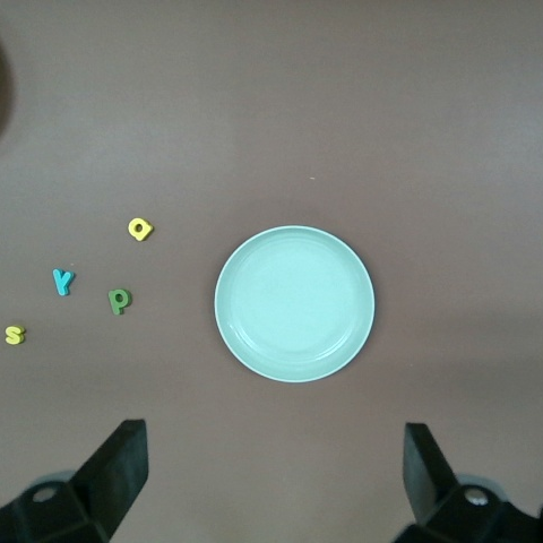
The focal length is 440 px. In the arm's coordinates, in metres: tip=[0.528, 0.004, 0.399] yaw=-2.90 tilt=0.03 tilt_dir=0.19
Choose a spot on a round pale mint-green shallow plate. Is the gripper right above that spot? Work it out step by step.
Round pale mint-green shallow plate: pixel (294, 293)
Where the gripper would land: (305, 284)
Error right in the picture ≈ -0.014 m
Error up in the picture ≈ -0.012 m
Picture right, in the arm's axes = (cos(yaw), sin(yaw)) = (cos(-2.90), sin(-2.90)) = (-0.971, -0.239)
Picture up, in the arm's axes = (-sin(yaw), cos(yaw)) = (0.239, -0.971)
Move = error right × picture right + error up × picture up = -0.014 × (-0.971, -0.239) + (-0.012) × (0.239, -0.971) = (0.011, 0.015) m
Goal = tip + move = (0.528, 0.004) + (0.011, 0.015) = (0.539, 0.019) m
Distance to move = √(0.011² + 0.015²) = 0.019 m
Lined up (within 0.02 m)? 0.019 < 0.02, so yes
